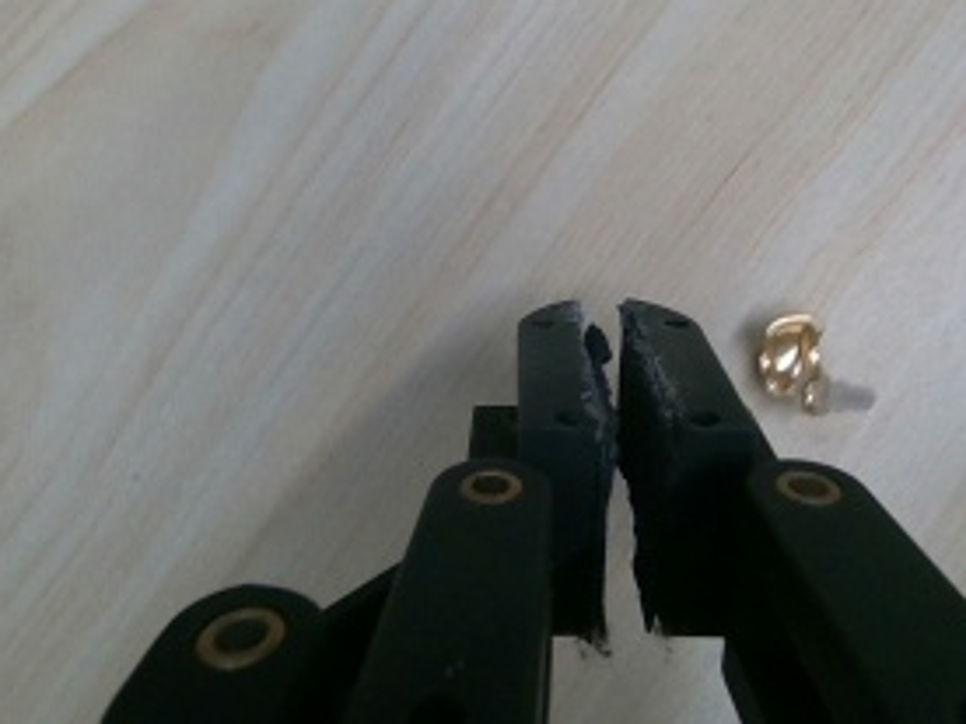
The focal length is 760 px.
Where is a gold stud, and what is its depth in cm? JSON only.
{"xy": [789, 365], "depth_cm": 11.8}
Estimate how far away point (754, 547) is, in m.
0.070
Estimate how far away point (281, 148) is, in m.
0.123
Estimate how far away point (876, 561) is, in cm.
6.1
